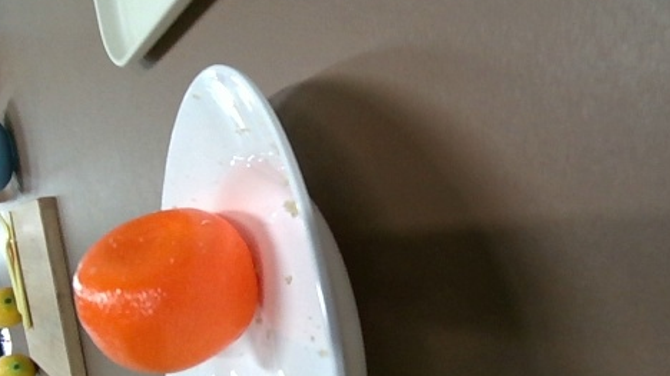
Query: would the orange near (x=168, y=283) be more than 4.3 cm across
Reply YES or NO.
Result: YES.
